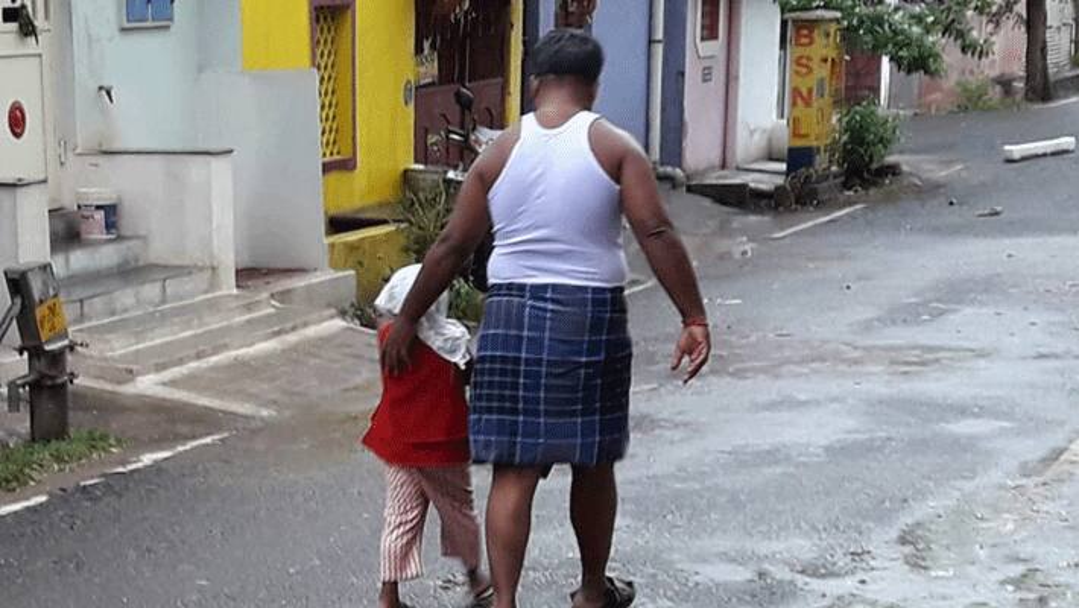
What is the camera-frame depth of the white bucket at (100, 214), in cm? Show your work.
Edge pixels: (97, 187), (97, 240)
True size parallel to the image plane ≈ 31.9 cm
Size in the image = 240 − 187 = 53 px
Focal length ≈ 1870 px
Depth = focal length × true size ÷ size in the image = 1870 × 31.9 ÷ 53 = 1125.5 cm
